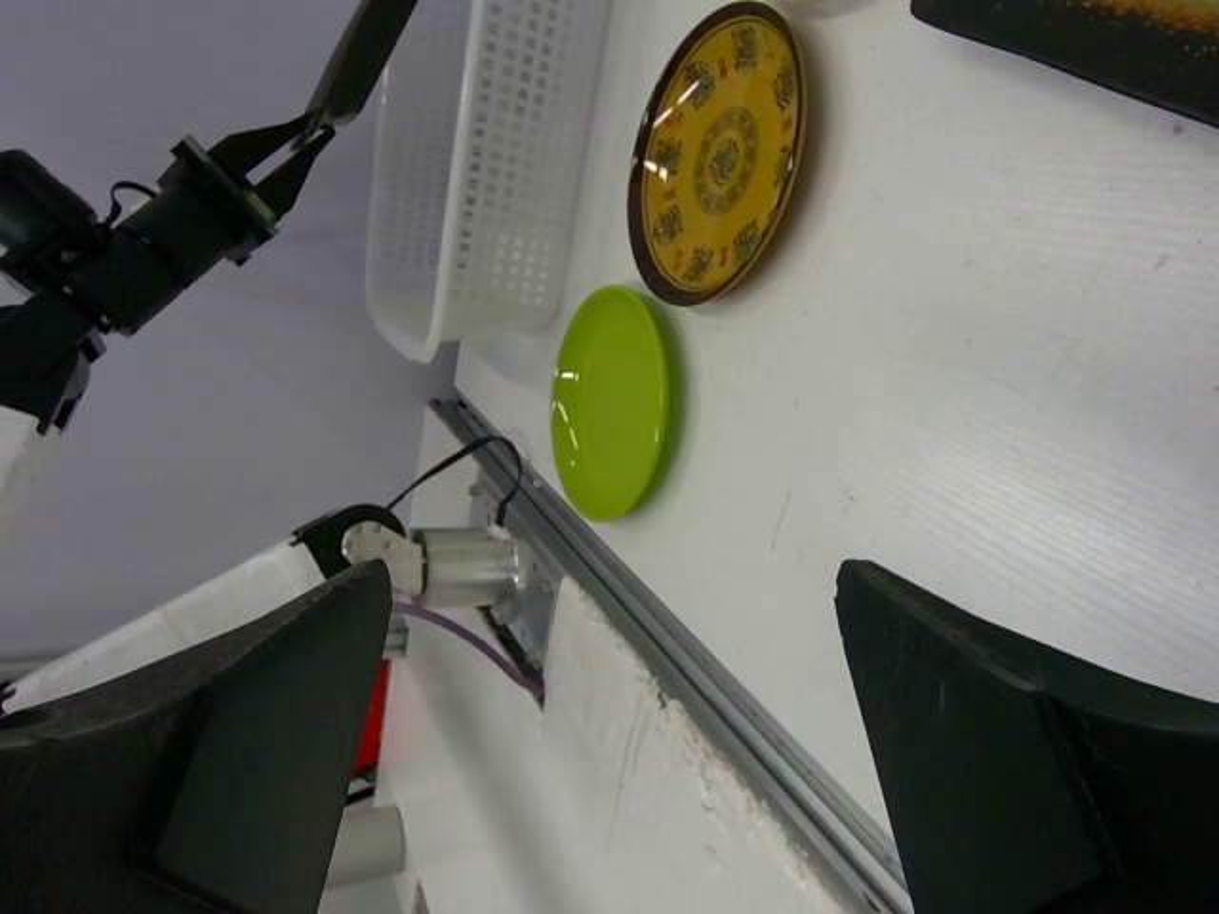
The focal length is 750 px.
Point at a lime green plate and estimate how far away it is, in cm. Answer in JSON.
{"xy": [612, 370], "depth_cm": 48.6}
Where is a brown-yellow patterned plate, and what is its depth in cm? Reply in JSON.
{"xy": [720, 134], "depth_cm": 39.9}
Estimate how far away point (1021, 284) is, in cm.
25.3
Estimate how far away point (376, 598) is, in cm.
14.0
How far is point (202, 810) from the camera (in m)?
0.081
